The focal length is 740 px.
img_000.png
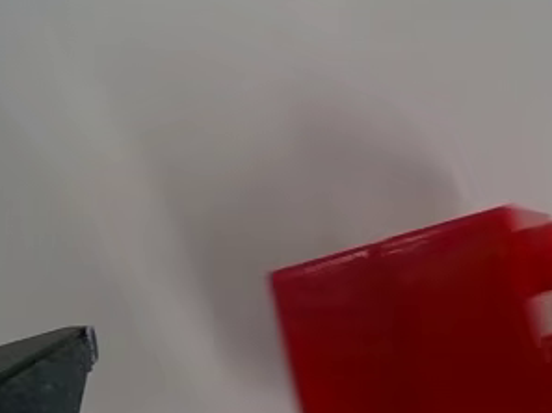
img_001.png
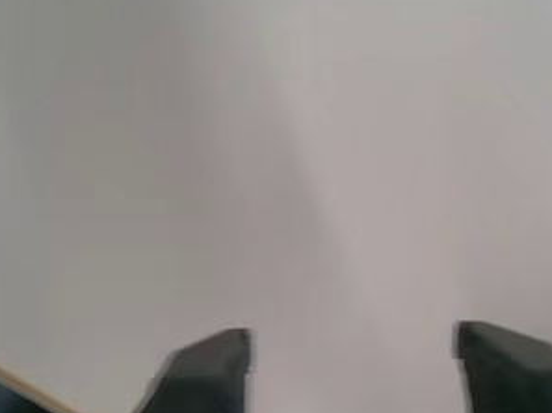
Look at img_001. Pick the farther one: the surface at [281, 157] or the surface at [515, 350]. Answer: the surface at [281, 157]
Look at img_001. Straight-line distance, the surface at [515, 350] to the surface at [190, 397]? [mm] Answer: 37 millimeters
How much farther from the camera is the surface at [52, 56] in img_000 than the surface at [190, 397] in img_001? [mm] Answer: 78 millimeters
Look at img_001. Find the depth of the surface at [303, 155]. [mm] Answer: 193 millimeters
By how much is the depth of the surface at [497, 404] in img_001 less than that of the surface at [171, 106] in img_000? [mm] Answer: 66 millimeters
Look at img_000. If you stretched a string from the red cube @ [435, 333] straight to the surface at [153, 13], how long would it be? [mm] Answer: 89 millimeters
